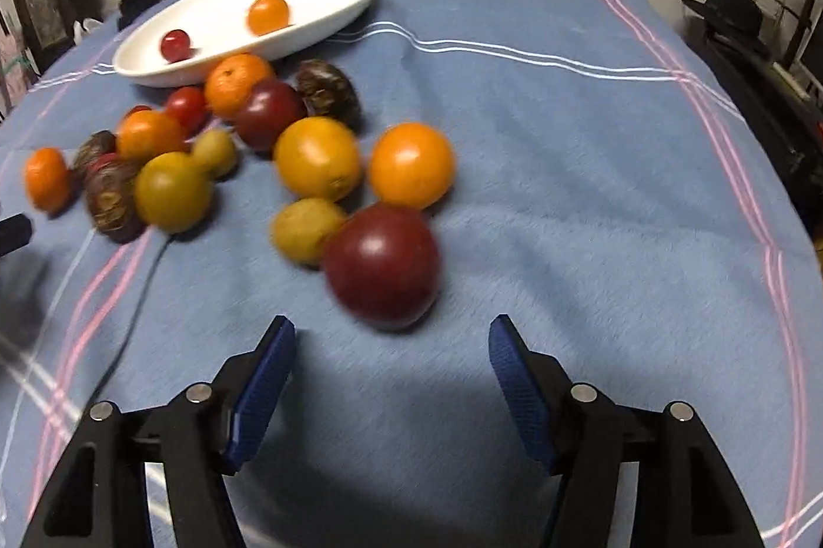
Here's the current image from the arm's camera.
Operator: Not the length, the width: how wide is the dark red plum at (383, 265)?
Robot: Close to 3.8 cm.
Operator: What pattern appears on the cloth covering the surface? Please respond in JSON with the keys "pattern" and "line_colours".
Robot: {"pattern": "thin crossing lines", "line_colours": ["white", "pink"]}
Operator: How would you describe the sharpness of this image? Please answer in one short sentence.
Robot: The image is somewhat soft, with slight blur on several objects.
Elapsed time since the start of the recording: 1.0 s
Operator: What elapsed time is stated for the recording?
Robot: 1.0 s
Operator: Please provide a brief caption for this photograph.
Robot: Assorted fruit on a blue cloth before a gripper
